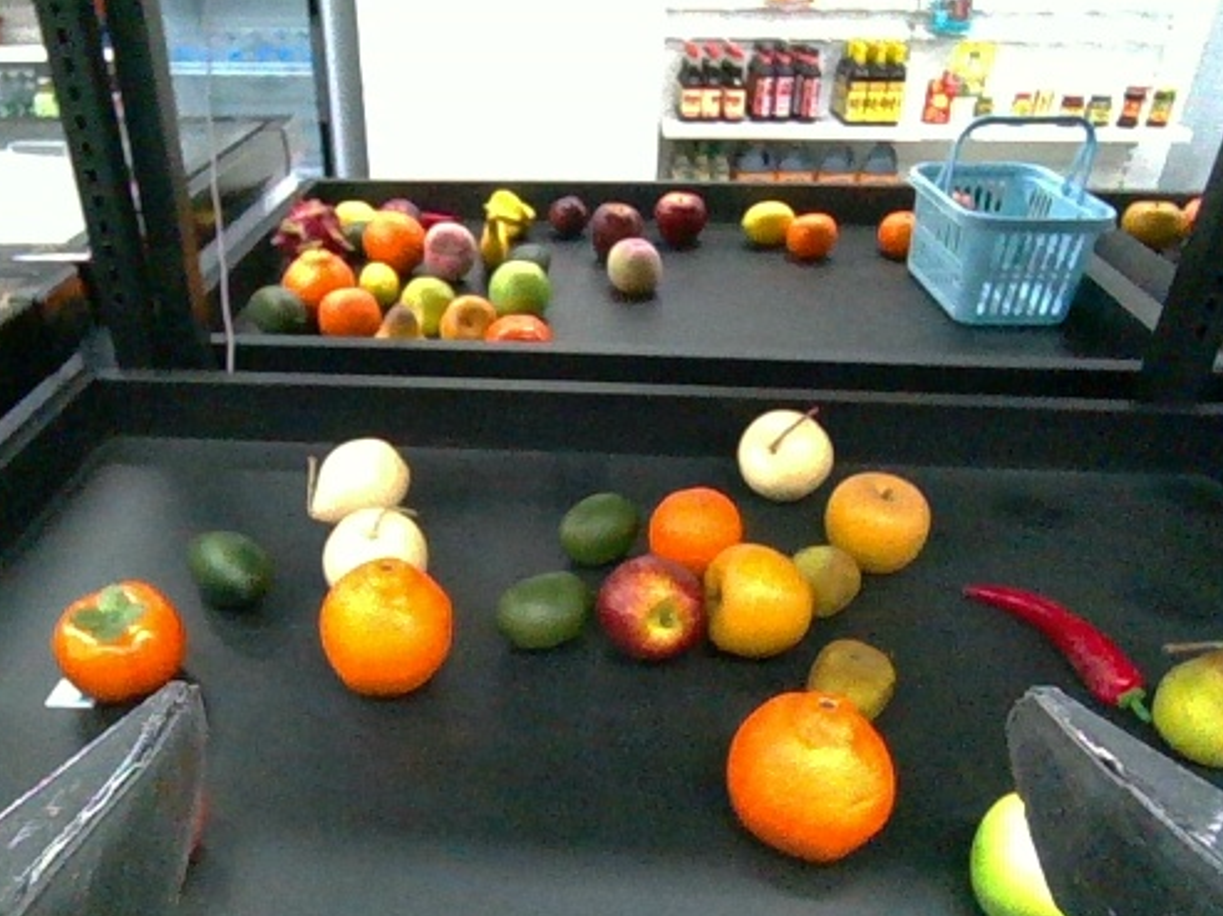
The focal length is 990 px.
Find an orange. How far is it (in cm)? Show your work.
Position in the image: (807, 773)
Endpoints: (749, 714), (871, 837)
Size in pixels = √((871 − 749)² + (837 − 714)²) = 173 px
Actual size ≈ 10.0 cm
Depth = focal length × actual size ÷ size in pixels = 990 × 10.0 ÷ 173 = 57.2 cm
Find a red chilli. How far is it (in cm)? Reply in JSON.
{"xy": [1092, 659], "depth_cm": 74.1}
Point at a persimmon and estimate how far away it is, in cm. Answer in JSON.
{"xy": [120, 641], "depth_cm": 70.2}
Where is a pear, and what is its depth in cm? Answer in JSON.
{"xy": [1221, 701], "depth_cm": 65.8}
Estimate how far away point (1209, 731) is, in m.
0.66
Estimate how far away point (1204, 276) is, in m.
1.00
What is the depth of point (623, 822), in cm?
63.7
